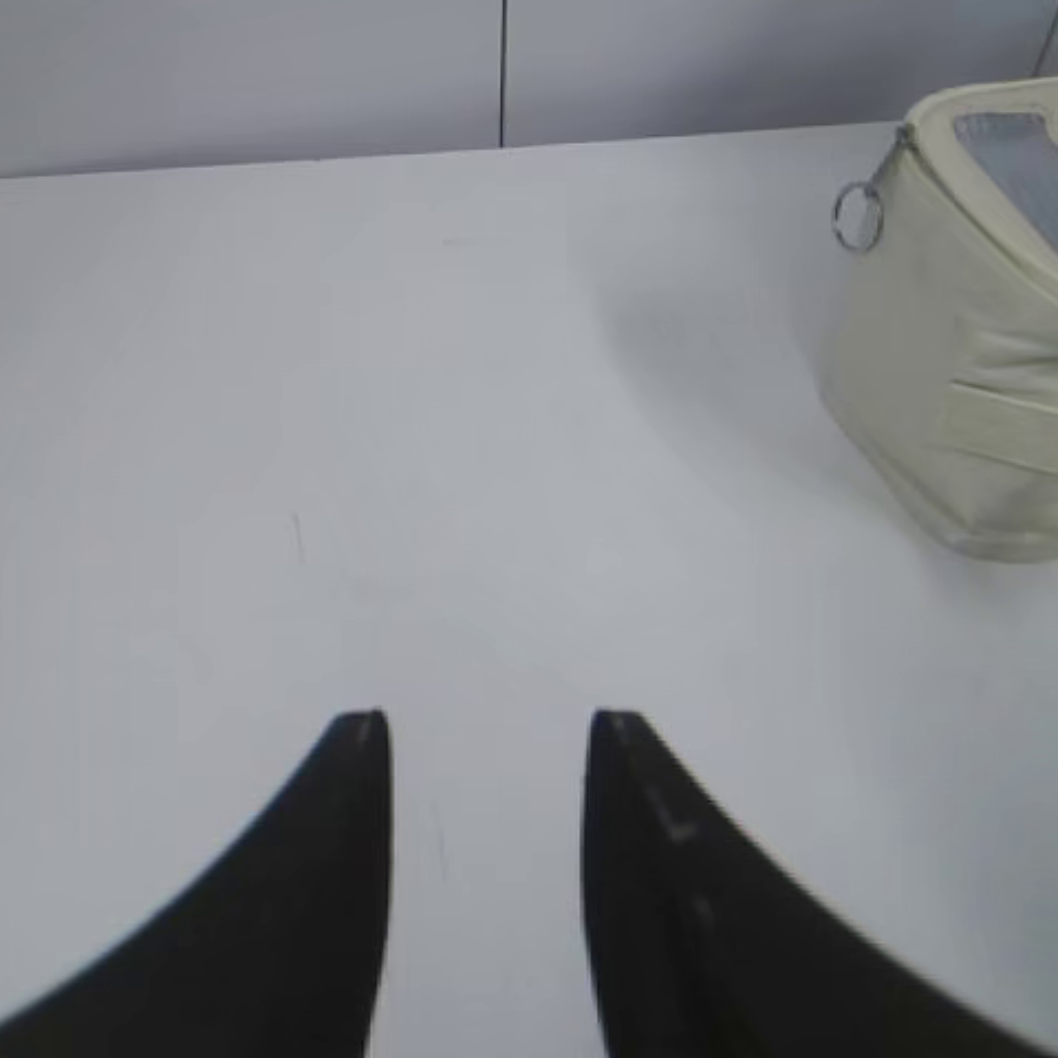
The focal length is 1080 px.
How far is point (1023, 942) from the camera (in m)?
0.343
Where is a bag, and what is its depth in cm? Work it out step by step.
Location: (1001, 386)
Opposite edges: (992, 84), (992, 558)
Apparent size = 558 - 84 = 474 px
True size ≈ 19.2 cm
Distance from the camera = focal length × true size / apparent size = 1080 × 19.2 / 474 = 43.7 cm
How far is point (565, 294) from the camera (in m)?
0.577
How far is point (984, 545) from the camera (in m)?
0.447
